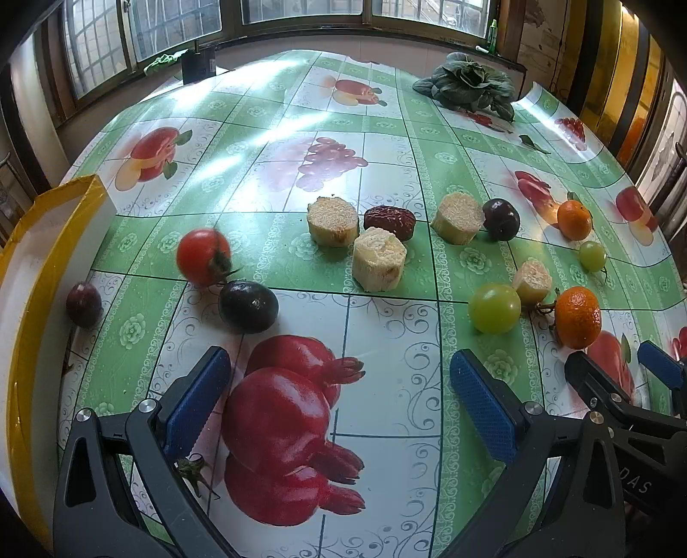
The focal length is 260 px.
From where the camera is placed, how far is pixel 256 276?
140mm

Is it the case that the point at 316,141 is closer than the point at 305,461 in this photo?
No

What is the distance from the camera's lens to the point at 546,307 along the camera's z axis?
0.397 feet

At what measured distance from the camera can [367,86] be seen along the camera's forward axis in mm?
324

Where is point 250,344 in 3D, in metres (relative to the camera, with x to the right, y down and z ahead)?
(-0.042, 0.030, 0.118)

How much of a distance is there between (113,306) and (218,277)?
0.288 ft

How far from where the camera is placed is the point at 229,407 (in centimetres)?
10.0

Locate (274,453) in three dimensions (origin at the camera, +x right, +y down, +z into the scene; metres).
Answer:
(-0.027, 0.071, 0.089)

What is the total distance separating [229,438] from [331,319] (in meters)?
0.073

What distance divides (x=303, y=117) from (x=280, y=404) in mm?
287

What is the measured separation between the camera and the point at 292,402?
103 mm

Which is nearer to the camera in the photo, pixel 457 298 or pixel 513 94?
pixel 457 298

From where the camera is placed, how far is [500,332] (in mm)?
109

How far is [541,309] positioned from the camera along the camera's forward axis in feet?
0.406

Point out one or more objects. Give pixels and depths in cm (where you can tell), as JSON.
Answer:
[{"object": "dark plum", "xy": [248, 306], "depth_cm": 11.0}, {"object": "small purple fruit", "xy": [84, 304]}, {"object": "red tomato", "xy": [204, 256], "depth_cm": 12.1}, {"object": "red date", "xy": [390, 221], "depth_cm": 14.0}]

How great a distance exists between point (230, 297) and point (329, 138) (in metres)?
0.195

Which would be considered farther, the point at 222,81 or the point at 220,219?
the point at 222,81

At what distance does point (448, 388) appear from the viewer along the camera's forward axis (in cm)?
10.5
